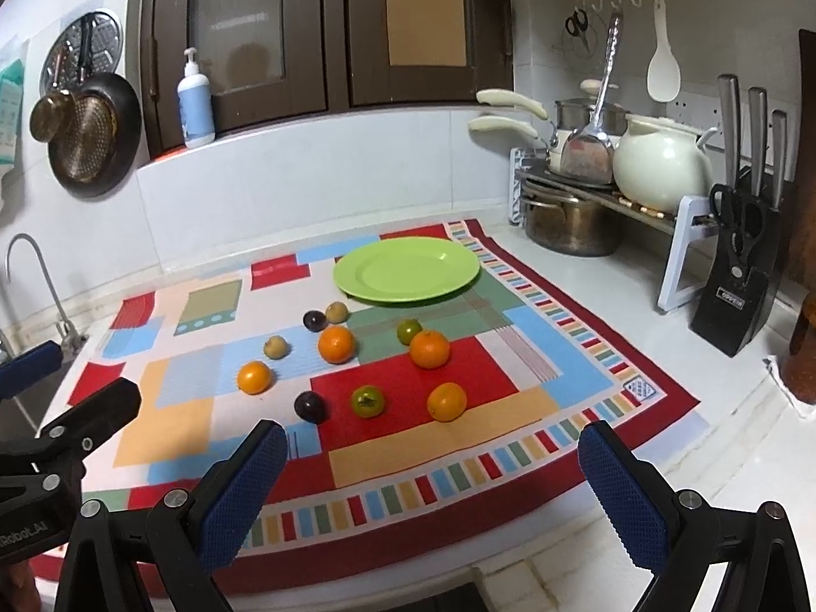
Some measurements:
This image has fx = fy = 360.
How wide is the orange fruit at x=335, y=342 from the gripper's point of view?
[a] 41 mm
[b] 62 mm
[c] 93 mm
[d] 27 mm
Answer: [a] 41 mm
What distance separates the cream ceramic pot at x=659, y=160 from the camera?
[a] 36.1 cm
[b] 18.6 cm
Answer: [a] 36.1 cm
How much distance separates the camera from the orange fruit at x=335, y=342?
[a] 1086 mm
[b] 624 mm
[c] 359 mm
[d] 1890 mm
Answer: [c] 359 mm
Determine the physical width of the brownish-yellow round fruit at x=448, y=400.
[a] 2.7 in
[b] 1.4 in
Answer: [b] 1.4 in
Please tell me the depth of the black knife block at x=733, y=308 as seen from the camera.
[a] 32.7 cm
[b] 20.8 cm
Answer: [a] 32.7 cm
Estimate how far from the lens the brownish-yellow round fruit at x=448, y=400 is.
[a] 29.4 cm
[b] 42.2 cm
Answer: [a] 29.4 cm
